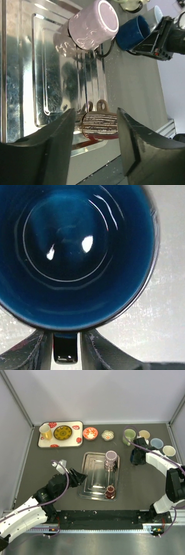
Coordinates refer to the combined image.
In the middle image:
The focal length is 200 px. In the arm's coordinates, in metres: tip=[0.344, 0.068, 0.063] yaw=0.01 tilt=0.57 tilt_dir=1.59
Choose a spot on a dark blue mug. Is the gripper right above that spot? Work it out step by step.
Dark blue mug: at (61, 247)
Spot straight below the gripper: (66, 322)
Error right in the image ≈ -0.004 m
Error up in the image ≈ 0.053 m
Image right, in the arm's axes = (cos(yaw), sin(yaw)) = (cos(0.01), sin(0.01)) = (1.000, 0.010)
Image up, in the arm's axes = (-sin(yaw), cos(yaw)) = (-0.010, 1.000)
Move = error right · image right + error up · image up = -0.004 · (1.000, 0.010) + 0.053 · (-0.010, 1.000) = (-0.005, 0.053) m
Target = tip + move = (0.344, 0.068) + (-0.005, 0.053) = (0.339, 0.121) m
Distance to move = √((-0.005)² + 0.053²) = 0.053 m
Lined up (within 0.02 m)? 0.053 ≥ 0.02, so no
